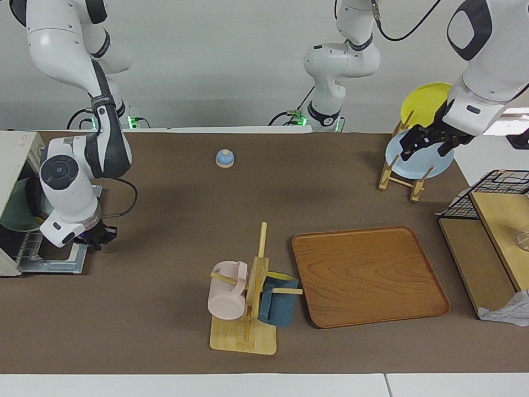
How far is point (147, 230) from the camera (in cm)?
100.2
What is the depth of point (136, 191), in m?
1.09
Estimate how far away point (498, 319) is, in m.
0.86
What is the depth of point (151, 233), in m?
1.00
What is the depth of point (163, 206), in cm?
105.2
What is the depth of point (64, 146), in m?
0.69
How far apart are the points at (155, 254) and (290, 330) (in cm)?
41.1
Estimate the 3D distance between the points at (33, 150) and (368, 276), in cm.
97.2
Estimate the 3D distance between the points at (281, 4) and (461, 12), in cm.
106.1
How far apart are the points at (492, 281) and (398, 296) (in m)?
0.27
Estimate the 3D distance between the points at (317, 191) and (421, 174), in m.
0.34
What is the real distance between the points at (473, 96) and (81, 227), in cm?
78.4
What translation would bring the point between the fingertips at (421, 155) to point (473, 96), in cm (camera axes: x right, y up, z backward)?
-3.4, 7.6, 20.0
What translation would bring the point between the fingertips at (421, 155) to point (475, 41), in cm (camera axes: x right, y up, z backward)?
-5.0, 15.7, 22.6
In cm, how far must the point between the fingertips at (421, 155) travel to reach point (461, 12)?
30.1
